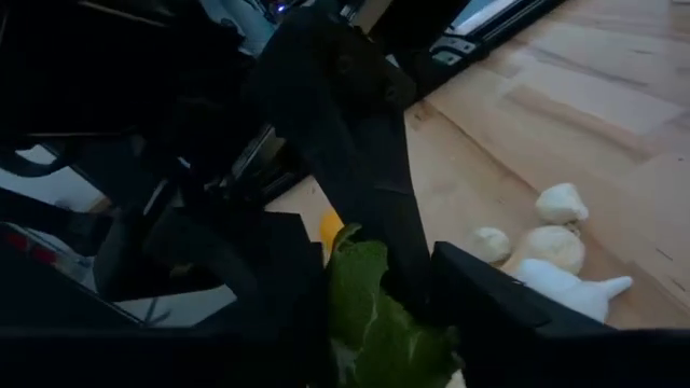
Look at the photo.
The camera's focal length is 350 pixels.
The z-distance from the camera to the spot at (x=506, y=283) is 3.0 inches.
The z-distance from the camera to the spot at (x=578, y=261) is 9.2 inches.
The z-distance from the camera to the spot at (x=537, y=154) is 13.6 inches.
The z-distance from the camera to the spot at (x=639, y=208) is 10.0 inches.
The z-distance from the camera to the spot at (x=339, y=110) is 3.7 inches.
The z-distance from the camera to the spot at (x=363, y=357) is 3.1 inches.
